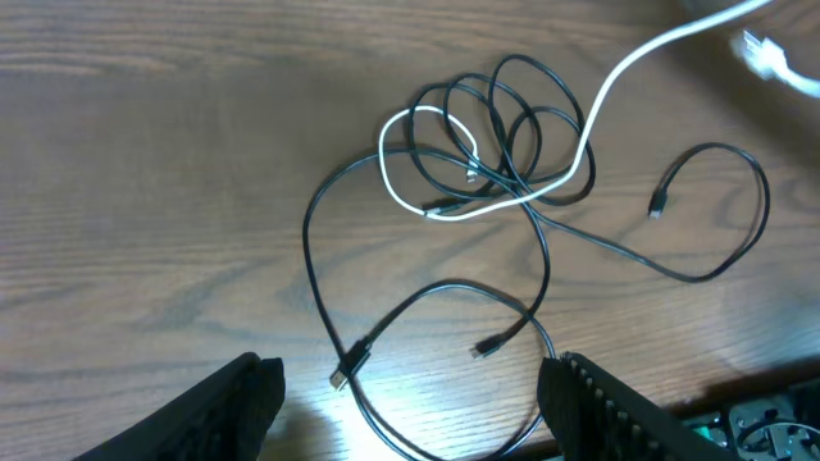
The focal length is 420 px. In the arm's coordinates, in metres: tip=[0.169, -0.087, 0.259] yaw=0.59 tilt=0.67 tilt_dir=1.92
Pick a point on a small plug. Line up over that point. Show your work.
Small plug: pixel (356, 356)
Going straight down, the gripper lands at: (351, 330)
Offset right in the image ≈ 0.005 m
Offset up in the image ≈ -0.021 m
Image right, in the arm's axes = (cos(yaw), sin(yaw)) = (cos(0.59), sin(0.59)) = (0.831, 0.556)
Image up, in the arm's axes = (-sin(yaw), cos(yaw)) = (-0.556, 0.831)
Move = offset right · image right + offset up · image up = 0.005 · (0.831, 0.556) + (-0.021) · (-0.556, 0.831) = (0.016, -0.015) m
Goal = tip + move = (0.169, -0.087) + (0.016, -0.015) = (0.185, -0.102) m
Length of the move = √(0.016² + (-0.015)²) = 0.022 m
Lined up before the move (within 0.02 m)? 0.022 ≥ 0.02, so no
